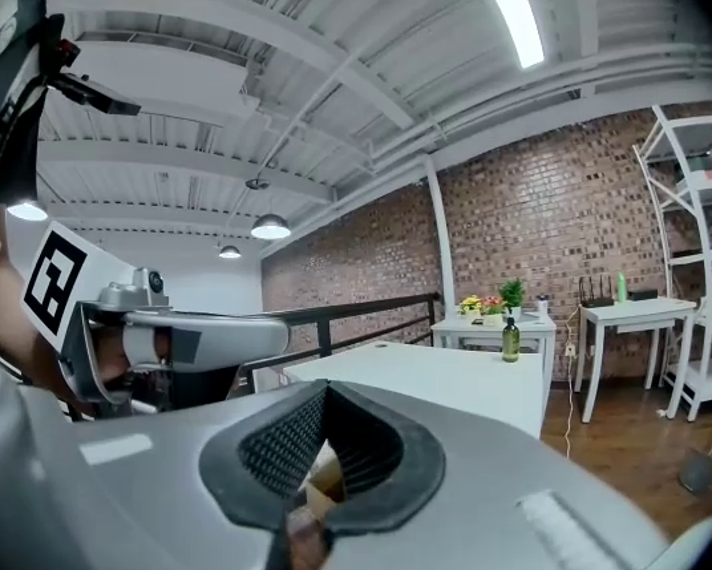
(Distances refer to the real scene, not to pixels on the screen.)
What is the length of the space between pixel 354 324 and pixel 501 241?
7.210 ft

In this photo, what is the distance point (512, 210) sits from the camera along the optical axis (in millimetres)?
1571

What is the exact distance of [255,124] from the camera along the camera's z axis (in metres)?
1.630

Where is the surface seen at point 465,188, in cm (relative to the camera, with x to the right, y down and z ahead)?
(114.1, -98.4, 185.5)

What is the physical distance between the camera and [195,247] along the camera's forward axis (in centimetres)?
401.3

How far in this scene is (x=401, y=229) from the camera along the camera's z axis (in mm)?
2429

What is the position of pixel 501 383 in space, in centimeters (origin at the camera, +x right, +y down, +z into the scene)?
(39.7, 26.0, 45.8)

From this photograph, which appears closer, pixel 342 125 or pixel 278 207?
pixel 342 125

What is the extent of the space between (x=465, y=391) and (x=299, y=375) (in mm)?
530

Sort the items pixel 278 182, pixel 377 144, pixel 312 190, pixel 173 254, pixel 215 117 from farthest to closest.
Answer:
pixel 173 254 > pixel 312 190 > pixel 278 182 > pixel 377 144 > pixel 215 117

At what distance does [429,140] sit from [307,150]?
147.2cm

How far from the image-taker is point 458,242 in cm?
195.9

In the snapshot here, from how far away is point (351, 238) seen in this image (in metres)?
3.061

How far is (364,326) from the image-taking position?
9.496 feet

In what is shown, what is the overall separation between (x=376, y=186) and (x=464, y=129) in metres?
1.297

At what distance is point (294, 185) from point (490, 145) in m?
2.491

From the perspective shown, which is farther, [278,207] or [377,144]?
[278,207]

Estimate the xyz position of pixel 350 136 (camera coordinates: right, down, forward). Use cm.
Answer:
(-3.1, -173.0, 203.5)

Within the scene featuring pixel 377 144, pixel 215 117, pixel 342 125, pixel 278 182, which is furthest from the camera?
pixel 278 182

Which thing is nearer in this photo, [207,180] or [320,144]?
[320,144]

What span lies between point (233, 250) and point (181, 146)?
2.727 metres

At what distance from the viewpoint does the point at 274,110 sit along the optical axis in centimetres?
133.6

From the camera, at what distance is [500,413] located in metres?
0.334
